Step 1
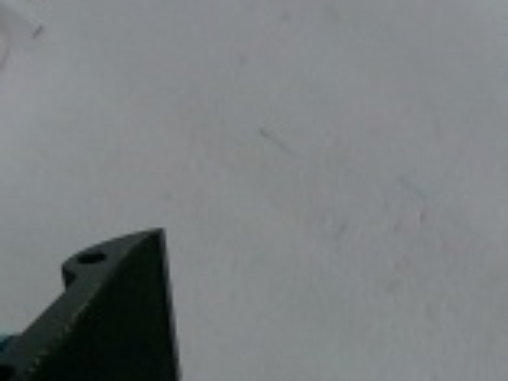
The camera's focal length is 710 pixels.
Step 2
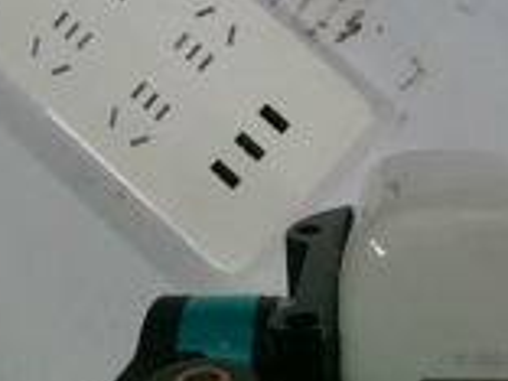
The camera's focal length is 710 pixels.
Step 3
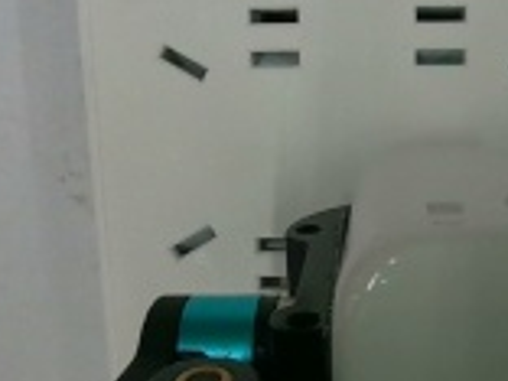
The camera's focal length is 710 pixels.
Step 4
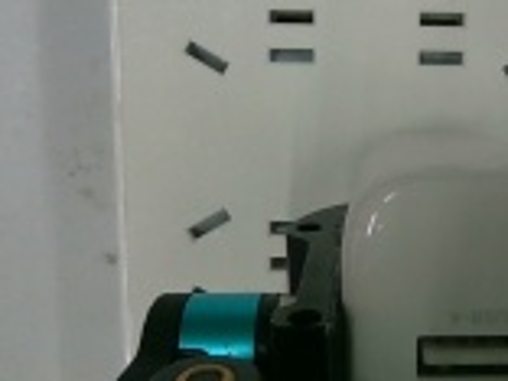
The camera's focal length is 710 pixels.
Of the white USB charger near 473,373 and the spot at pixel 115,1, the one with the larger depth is the spot at pixel 115,1.
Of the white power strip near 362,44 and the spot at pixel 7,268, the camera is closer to the white power strip near 362,44.
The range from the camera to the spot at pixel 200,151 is 124 mm.
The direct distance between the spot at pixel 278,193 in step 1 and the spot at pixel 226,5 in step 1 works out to 70 mm.
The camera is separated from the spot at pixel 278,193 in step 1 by 255 mm.
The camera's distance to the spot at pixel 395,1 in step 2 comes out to 294 mm.
